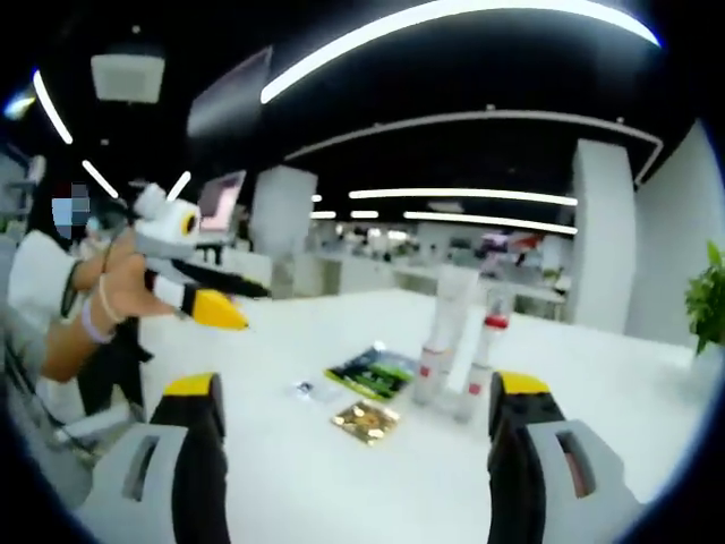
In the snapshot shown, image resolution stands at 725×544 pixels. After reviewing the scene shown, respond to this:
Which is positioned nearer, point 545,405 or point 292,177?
point 545,405

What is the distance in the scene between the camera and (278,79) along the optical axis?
67.90 inches

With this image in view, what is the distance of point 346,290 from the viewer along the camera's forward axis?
3307mm

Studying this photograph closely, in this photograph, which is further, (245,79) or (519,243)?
(519,243)

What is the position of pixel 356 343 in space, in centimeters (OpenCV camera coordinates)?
(-0.6, 15.8, 50.3)

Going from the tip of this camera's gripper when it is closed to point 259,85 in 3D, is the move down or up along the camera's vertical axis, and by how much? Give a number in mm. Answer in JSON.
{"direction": "up", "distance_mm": 662}

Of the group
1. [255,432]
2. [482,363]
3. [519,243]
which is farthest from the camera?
[519,243]

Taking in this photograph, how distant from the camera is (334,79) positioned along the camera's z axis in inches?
85.73

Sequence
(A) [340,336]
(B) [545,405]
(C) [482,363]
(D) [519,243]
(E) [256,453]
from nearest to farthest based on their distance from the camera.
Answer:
(B) [545,405], (E) [256,453], (C) [482,363], (A) [340,336], (D) [519,243]

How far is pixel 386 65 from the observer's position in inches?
71.23

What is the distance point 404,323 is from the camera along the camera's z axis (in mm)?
683

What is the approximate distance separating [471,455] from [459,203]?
17.958 feet

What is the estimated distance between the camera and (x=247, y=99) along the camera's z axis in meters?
0.600

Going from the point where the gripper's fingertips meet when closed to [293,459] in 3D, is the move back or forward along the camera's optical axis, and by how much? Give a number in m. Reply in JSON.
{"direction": "forward", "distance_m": 0.046}

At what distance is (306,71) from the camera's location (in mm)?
1614

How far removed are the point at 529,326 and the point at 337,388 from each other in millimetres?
773

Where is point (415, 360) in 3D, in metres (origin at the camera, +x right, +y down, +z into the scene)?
(0.109, 0.177, 0.439)

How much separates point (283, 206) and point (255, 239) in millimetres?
858

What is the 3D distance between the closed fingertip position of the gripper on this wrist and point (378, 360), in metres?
0.319

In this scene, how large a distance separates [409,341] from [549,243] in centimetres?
489.6

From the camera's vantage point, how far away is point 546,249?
3.735 metres

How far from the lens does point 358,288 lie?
10.386 feet

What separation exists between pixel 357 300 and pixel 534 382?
848mm

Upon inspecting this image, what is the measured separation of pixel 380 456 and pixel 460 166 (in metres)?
4.365

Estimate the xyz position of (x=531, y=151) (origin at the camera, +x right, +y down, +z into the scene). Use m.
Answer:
(2.443, -1.690, 2.436)

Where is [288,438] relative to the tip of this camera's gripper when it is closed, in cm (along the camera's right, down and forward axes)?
(-8.7, 12.5, 7.7)

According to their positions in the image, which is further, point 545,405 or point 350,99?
point 350,99
